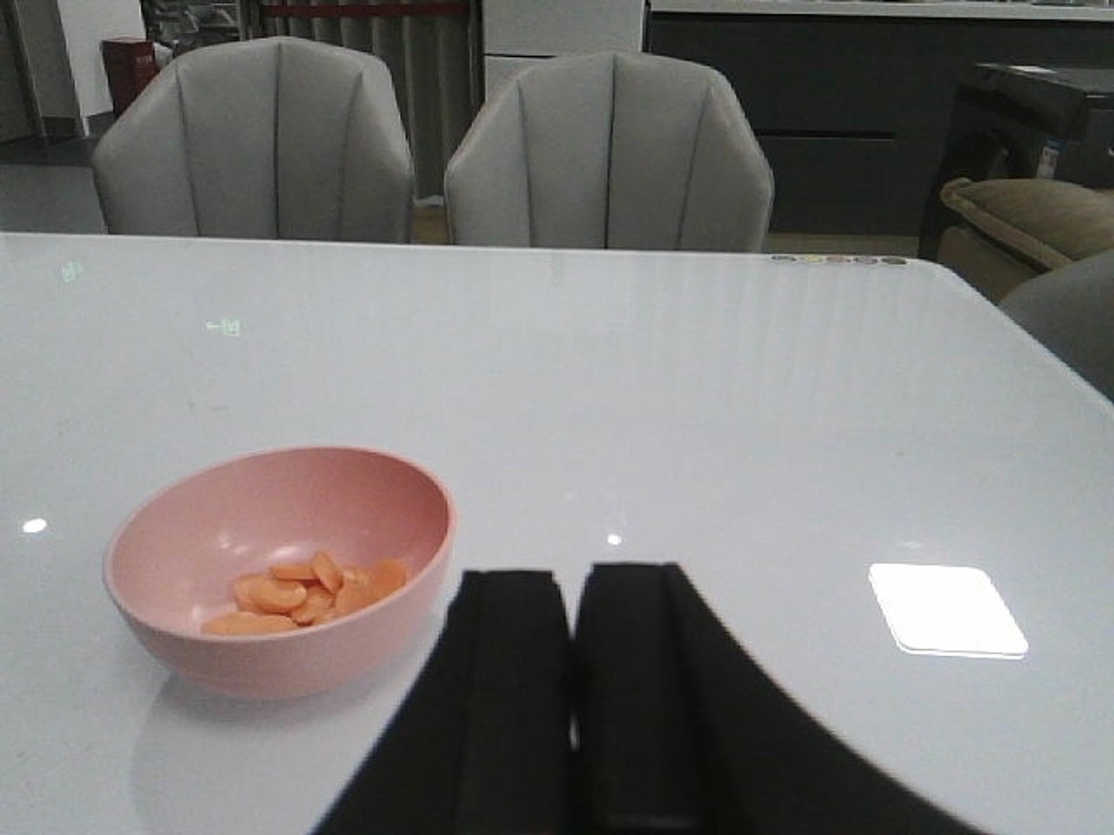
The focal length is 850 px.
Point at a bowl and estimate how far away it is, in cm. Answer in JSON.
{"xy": [256, 512], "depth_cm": 39.7}
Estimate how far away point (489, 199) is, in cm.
125.3
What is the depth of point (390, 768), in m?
0.078
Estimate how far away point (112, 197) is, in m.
1.277
